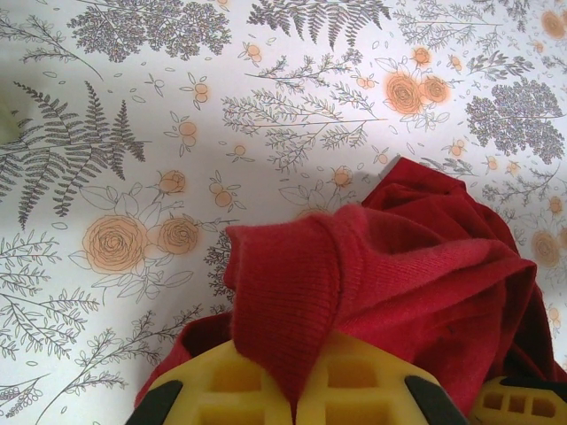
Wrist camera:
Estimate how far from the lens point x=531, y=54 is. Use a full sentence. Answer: The photo places point x=531, y=54 at a depth of 16.5in.
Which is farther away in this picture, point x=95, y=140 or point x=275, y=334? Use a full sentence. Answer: For point x=95, y=140 versus point x=275, y=334, the deeper object is point x=95, y=140.
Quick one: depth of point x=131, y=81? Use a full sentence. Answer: The range from the camera to point x=131, y=81 is 10.2in.
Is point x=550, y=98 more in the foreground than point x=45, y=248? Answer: no
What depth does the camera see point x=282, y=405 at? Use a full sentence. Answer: Measured from the camera, point x=282, y=405 is 2.2in away.
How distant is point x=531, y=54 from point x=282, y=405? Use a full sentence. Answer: The Euclidean distance from point x=282, y=405 to point x=531, y=54 measures 20.5in.
